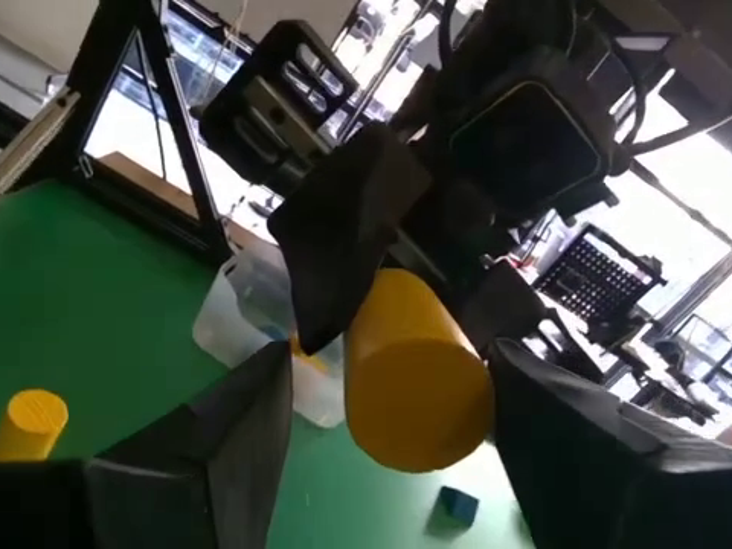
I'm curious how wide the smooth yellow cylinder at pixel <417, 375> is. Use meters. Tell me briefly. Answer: 0.027 m
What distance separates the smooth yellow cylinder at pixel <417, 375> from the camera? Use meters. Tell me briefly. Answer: Roughly 0.097 m.
